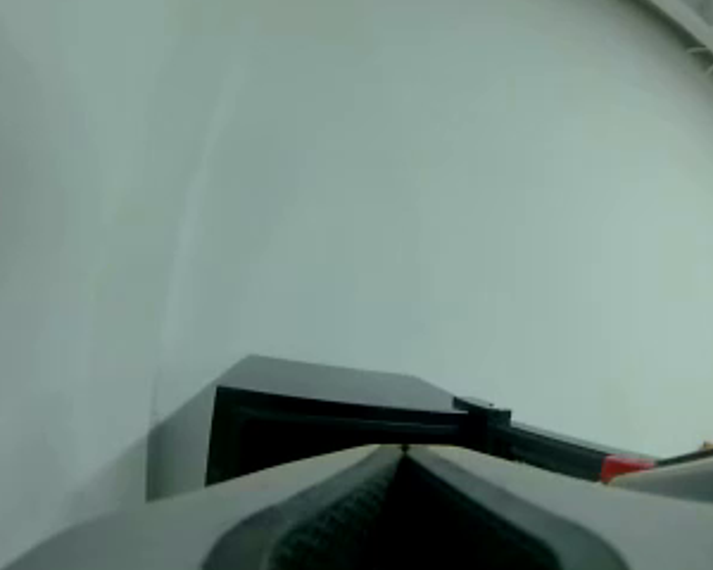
1. Compute the norm of the vector from the point at (459, 217) to the point at (250, 181). (in inches) Round it. Number only.
20
2. What's the camera depth reading for the point at (626, 231) in inches? Round it. Number only.
39
3. How far off is the point at (571, 146) from whoever took this picture in inches? Round it. Number only.
38
4. Taking the point at (250, 181) as the reference, how far behind it is the point at (592, 193) in depth in inches? Round it. Number only.
8
5. how far is it the point at (592, 193) to the point at (65, 236)
(in inches) Round it. Number only.
53
6. Find the distance between the point at (459, 217) and the camera. (in inches) Round it. Number only.
34
7. Give me the range from the camera to the point at (65, 236). (in inches) Round it. Number only.
22
8. Could you check if the point at (331, 407) is closer to the camera than 32 in?
yes
